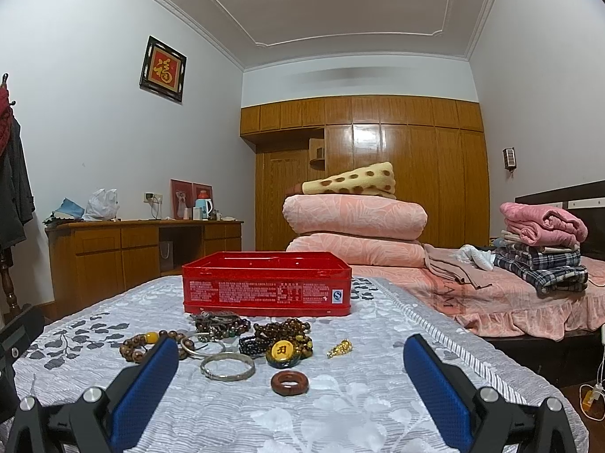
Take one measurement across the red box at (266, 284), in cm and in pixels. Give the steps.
Real size ≈ 23.5 cm
Edge pixels: (183, 284), (350, 284)
Size in pixels = 350 − 183 = 167 px
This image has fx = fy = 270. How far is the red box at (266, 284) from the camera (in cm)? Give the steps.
Depth = focal length × real size / size in pixels = 270 × 23.5 / 167 = 38.0 cm
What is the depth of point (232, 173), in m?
3.747
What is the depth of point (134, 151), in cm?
205.1
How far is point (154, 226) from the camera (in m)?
1.880
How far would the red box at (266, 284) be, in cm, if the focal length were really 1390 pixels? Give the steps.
Depth = focal length × real size / size in pixels = 1390 × 23.5 / 167 = 195.6 cm
